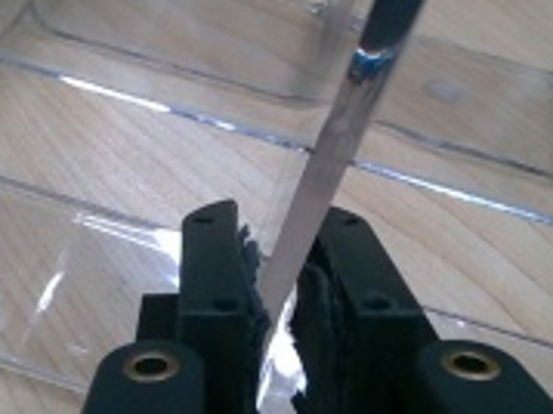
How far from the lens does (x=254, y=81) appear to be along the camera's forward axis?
0.589ft

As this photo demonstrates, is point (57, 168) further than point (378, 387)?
Yes

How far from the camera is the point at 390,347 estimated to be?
0.244 feet

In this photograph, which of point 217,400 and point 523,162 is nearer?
point 217,400

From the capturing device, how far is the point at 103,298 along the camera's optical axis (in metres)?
0.140

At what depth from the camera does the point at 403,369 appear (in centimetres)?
7.4

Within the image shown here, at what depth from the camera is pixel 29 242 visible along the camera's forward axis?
0.472 ft

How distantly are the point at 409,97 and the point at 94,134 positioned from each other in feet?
0.304

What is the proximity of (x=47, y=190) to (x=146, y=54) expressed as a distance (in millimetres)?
48

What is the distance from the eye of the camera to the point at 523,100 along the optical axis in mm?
212

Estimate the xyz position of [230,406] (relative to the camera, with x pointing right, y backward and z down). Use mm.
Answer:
(-5, -73, 22)

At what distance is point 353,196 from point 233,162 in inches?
1.25

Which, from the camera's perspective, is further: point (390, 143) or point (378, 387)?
point (390, 143)

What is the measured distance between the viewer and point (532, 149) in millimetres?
198

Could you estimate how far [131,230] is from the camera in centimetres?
15.2

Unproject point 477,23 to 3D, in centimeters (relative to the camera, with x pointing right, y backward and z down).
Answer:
(6.7, -23.3, -6.2)

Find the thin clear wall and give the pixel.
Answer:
(359,72)
